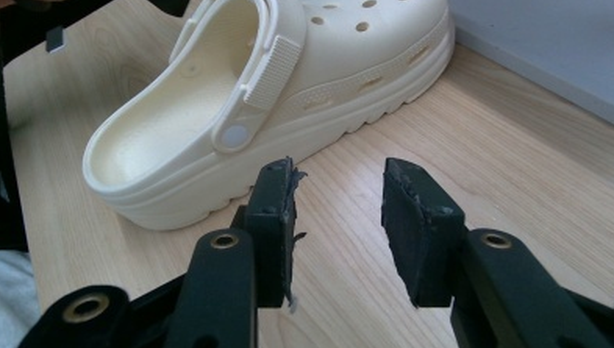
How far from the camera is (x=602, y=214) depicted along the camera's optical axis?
0.566ft

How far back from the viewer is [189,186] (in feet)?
0.657

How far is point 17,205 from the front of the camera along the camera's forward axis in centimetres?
29.4

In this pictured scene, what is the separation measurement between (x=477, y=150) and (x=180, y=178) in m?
0.178

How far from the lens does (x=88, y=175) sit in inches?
7.91

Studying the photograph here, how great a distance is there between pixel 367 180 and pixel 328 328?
8.9 cm

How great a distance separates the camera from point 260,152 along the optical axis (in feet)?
0.678

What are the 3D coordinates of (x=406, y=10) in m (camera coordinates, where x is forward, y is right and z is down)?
(0.196, 0.059, -0.096)

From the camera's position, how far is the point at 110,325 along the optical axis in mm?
54

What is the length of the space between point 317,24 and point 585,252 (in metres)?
0.182

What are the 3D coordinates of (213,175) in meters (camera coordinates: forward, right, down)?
(0.202, -0.055, 0.001)

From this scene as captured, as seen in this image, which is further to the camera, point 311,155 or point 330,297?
point 311,155

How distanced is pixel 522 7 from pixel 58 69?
1.482ft

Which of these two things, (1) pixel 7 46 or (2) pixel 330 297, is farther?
(1) pixel 7 46

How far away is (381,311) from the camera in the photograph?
0.174 metres

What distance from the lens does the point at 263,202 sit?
0.260ft

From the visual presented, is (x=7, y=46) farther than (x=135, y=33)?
Yes

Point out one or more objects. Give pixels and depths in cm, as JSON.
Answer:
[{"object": "clog", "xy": [247, 99], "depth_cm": 16.9}]
